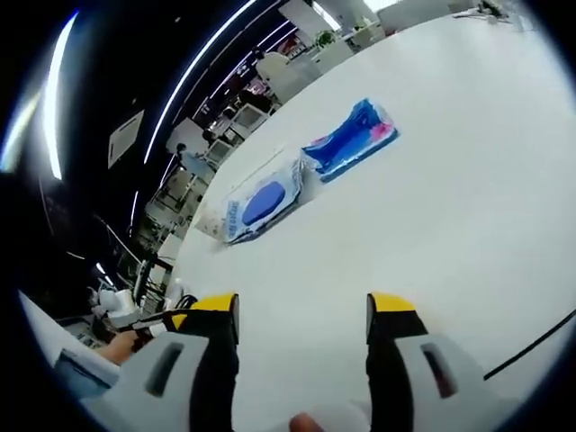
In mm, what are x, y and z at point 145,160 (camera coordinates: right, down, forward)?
(-4413, -1440, 3998)

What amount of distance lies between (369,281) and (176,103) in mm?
5998

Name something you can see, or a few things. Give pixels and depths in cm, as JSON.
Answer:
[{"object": "blue pouch", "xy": [351, 139], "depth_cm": 25.3}, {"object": "wipes packet", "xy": [261, 206], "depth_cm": 33.1}]

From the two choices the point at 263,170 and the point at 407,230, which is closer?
the point at 407,230

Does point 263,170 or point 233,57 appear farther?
point 233,57

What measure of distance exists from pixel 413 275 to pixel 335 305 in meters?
0.071

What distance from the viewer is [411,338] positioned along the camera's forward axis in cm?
5.4

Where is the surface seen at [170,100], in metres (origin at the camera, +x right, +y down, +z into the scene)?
(-2.997, -2.583, 3.120)

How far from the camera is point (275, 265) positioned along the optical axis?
0.236m

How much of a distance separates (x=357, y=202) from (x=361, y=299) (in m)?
0.104

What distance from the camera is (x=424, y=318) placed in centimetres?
9.2

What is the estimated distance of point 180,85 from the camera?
2.967 meters

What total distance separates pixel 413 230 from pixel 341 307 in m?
0.088

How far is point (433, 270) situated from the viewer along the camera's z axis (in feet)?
0.351

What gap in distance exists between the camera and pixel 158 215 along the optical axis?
4542 millimetres

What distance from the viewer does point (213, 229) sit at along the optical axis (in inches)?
14.55

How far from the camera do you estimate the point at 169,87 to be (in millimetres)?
2806

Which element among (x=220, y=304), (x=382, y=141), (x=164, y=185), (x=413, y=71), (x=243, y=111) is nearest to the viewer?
(x=220, y=304)
